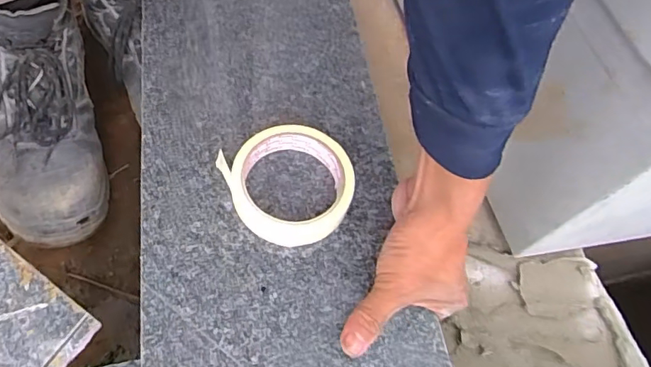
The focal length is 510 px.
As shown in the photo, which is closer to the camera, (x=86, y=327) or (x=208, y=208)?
(x=86, y=327)

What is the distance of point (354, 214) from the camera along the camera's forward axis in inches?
16.52

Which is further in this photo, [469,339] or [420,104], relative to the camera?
[469,339]

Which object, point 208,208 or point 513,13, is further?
point 208,208

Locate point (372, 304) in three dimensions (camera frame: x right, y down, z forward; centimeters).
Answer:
(3.0, 8.3, 36.7)

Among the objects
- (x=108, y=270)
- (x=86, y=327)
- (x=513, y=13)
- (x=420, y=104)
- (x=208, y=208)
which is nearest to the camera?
(x=513, y=13)

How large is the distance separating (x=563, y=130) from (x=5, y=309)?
1.353 ft

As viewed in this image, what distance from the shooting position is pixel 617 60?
1.071 feet

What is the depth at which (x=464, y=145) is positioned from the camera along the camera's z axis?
303 millimetres

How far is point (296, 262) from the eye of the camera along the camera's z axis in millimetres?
395

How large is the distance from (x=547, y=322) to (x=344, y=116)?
23.9cm

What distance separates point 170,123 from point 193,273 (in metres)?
0.14

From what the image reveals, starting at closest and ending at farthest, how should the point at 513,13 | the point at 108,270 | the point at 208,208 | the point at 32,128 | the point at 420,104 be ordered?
the point at 513,13, the point at 420,104, the point at 208,208, the point at 32,128, the point at 108,270

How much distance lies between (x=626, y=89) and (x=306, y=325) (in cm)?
25.1

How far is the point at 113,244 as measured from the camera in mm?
505

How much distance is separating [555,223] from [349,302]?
16.0 centimetres

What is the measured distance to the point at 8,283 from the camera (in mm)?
346

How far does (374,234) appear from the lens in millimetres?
413

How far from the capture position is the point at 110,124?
1.850 feet

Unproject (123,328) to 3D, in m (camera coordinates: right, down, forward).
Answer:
(-0.194, 0.139, 0.476)

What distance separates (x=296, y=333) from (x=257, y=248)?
0.07 metres

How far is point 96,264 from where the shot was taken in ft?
1.62

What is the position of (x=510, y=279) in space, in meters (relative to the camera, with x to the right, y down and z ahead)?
(0.154, 0.081, 0.472)
